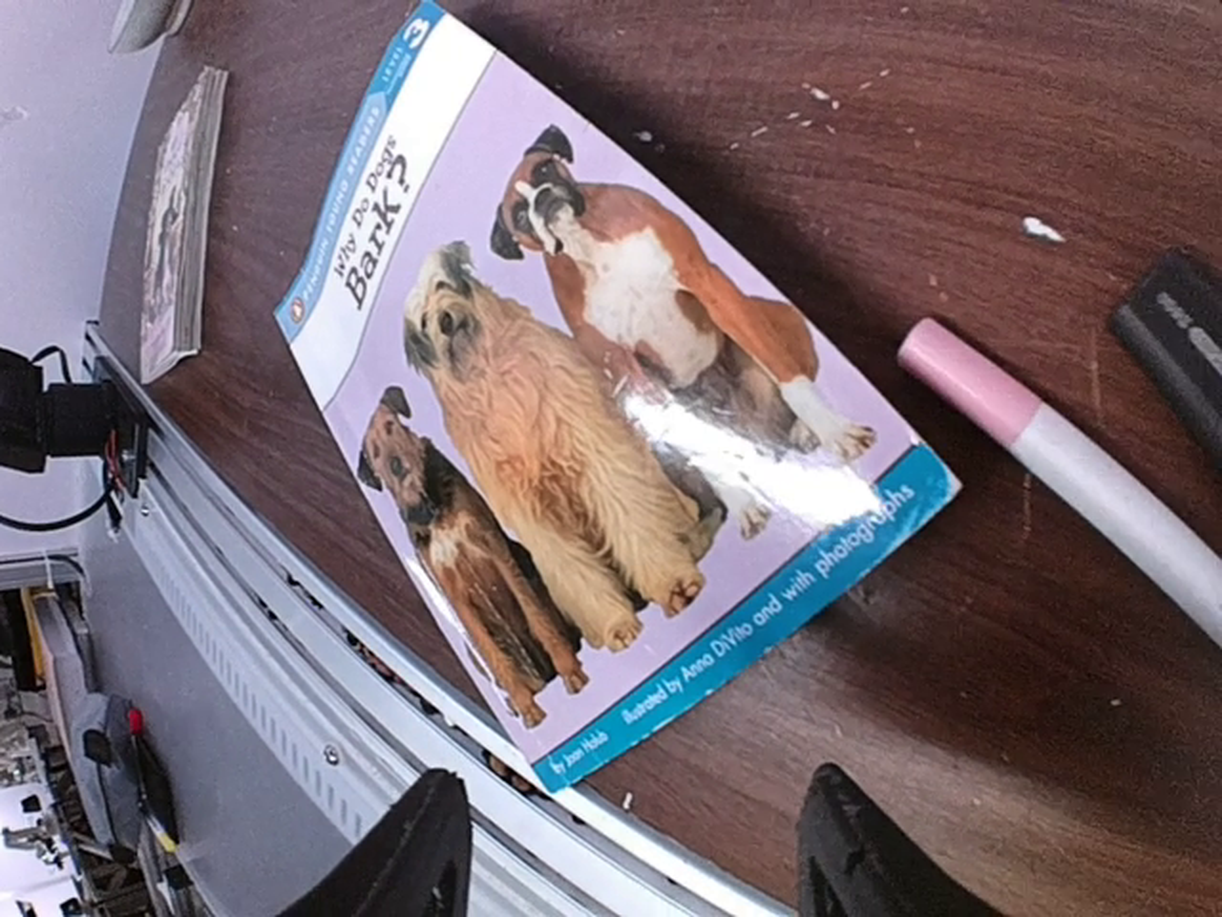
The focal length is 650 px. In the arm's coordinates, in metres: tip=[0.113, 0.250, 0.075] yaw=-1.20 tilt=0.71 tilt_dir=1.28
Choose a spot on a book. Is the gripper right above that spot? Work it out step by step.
Book: pixel (625, 469)
Where the gripper would land: (784, 677)
Offset right in the image ~ -0.031 m
Offset up in the image ~ 0.052 m
Image right, in the arm's axes = (cos(yaw), sin(yaw)) = (cos(-1.20), sin(-1.20)) = (0.362, -0.932)
Image up, in the arm's axes = (-sin(yaw), cos(yaw)) = (0.932, 0.362)
Move = offset right * image right + offset up * image up = -0.031 * (0.362, -0.932) + 0.052 * (0.932, 0.362) = (0.037, 0.048) m
Goal = tip + move = (0.113, 0.250) + (0.037, 0.048) = (0.150, 0.298) m
Distance to move = sqrt(0.037**2 + 0.048**2) = 0.061 m
Lined up (within 0.02 m)? 0.061 >= 0.02, so no
